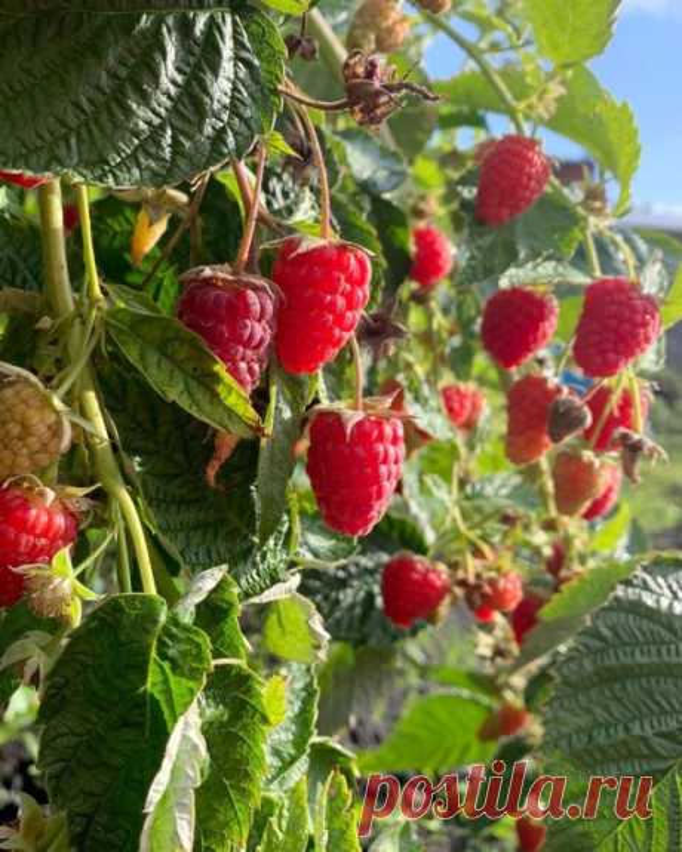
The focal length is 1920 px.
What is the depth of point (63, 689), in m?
0.33
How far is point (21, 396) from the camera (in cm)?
34.0
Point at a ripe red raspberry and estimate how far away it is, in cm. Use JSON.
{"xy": [318, 301], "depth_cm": 36.2}
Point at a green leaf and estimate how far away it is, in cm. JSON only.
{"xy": [229, 729], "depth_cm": 33.8}
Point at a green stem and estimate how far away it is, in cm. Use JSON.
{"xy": [86, 375], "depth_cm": 35.4}
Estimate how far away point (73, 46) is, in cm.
33.4
